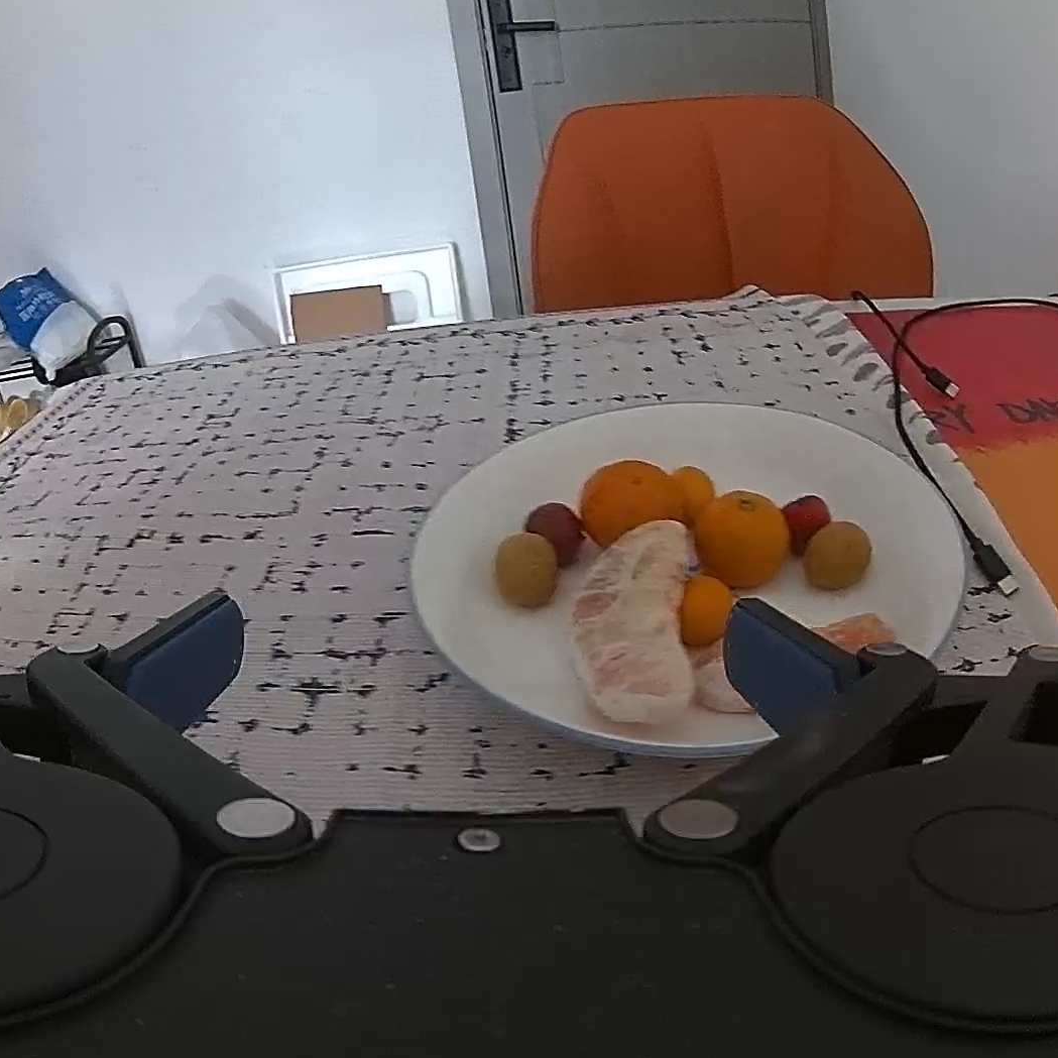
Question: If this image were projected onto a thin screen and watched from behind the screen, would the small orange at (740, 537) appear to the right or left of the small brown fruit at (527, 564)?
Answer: left

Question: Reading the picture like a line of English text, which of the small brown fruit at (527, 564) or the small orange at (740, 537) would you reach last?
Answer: the small orange

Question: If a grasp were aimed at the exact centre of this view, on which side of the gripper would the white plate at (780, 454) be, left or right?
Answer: right

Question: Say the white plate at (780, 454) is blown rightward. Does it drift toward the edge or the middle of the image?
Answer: the edge

